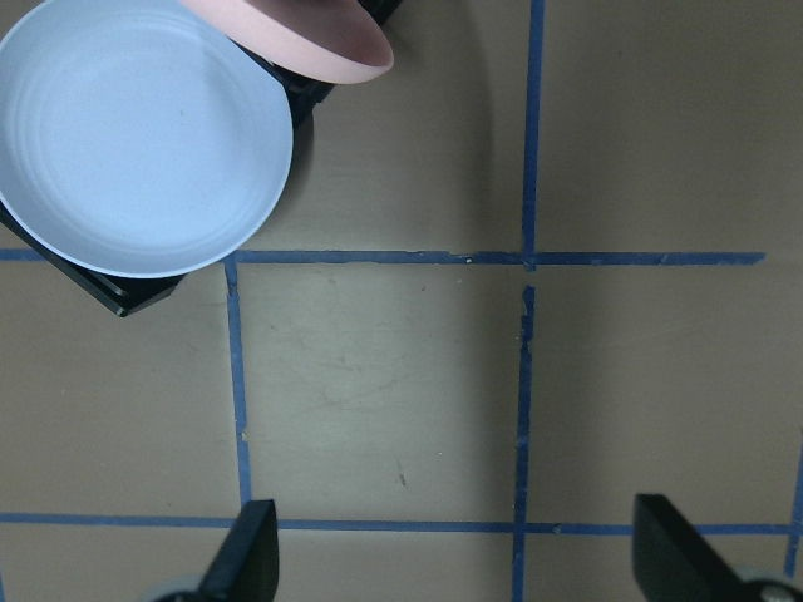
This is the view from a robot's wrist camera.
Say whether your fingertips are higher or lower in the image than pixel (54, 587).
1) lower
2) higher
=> 2
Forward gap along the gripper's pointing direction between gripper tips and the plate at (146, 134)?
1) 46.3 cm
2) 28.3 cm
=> 2
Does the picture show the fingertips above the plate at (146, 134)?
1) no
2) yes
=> 1
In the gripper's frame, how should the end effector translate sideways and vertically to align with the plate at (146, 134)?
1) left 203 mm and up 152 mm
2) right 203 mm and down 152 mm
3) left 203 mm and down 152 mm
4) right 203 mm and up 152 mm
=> 1
